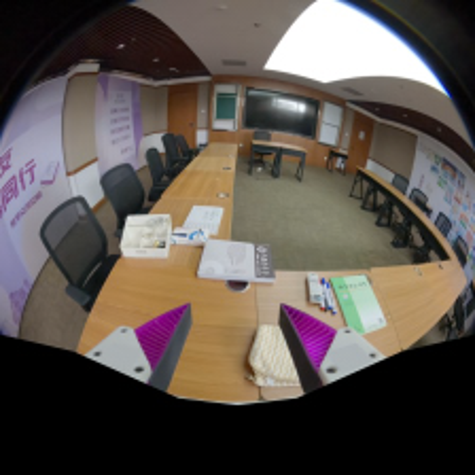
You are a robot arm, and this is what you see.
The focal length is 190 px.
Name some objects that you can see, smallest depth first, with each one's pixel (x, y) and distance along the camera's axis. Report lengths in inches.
- cream knitted pouch: [270, 361]; 16.1 in
- green book: [355, 295]; 24.2 in
- white book: [249, 261]; 28.5 in
- white box: [138, 232]; 28.7 in
- white book: [200, 217]; 39.1 in
- black office chair: [121, 185]; 51.8 in
- black office chair: [160, 183]; 74.7 in
- black office chair: [174, 162]; 92.8 in
- black office chair: [181, 143]; 112.4 in
- black office chair: [259, 134]; 162.7 in
- large black screen: [266, 109]; 169.9 in

